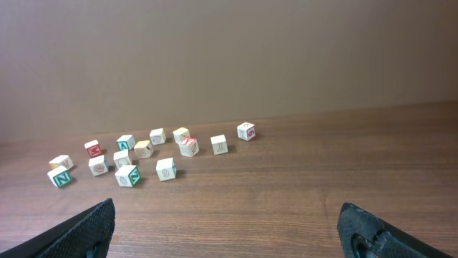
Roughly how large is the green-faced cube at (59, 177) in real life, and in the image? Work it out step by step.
True size ≈ 3.8 cm
Endpoints: (55, 168), (64, 185)
Apparent size = √((64 - 55)² + (185 - 168)²) = 19 px
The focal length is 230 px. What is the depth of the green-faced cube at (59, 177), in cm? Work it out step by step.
Depth = focal length × true size / apparent size = 230 × 3.8 / 19 = 46.0 cm
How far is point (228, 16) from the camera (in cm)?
52.8
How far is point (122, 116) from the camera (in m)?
0.686
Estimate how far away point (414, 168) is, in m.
0.358
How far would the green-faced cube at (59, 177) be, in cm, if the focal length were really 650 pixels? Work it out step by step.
Depth = focal length × true size / apparent size = 650 × 3.8 / 19 = 130.0 cm
